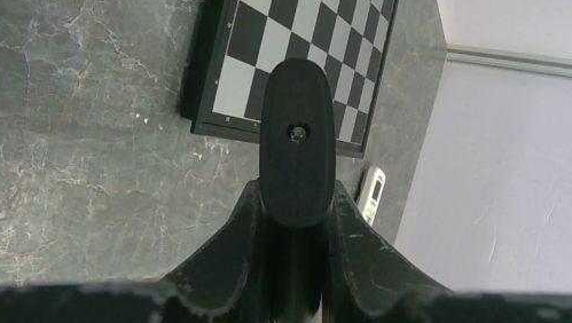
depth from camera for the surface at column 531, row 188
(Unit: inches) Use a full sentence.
The camera is separated from the surface at column 531, row 188 by 34.5 inches.
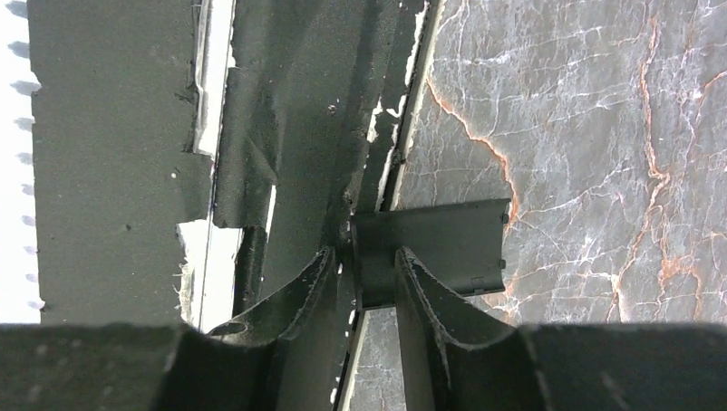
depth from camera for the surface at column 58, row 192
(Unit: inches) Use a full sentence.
The camera is separated from the surface at column 58, row 192 by 5.0 inches.
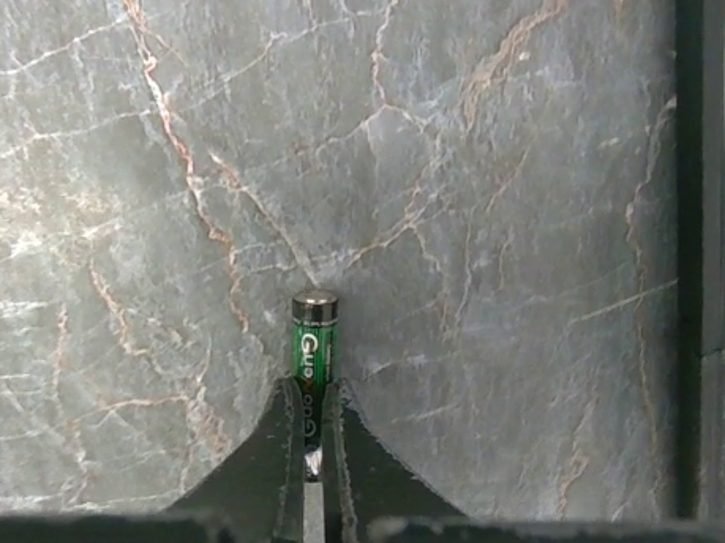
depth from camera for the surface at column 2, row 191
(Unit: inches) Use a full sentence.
The camera is separated from the surface at column 2, row 191 by 5.1 inches.
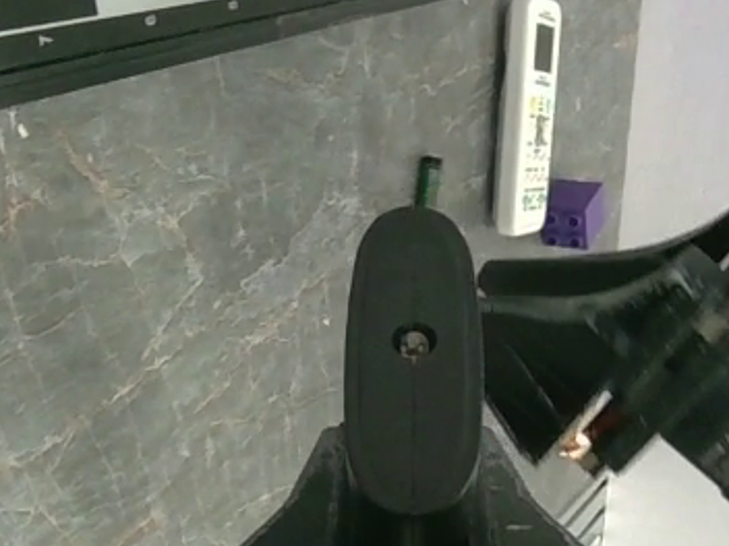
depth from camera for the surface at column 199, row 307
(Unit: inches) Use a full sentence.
The camera is separated from the surface at column 199, row 307 by 12.2 inches.
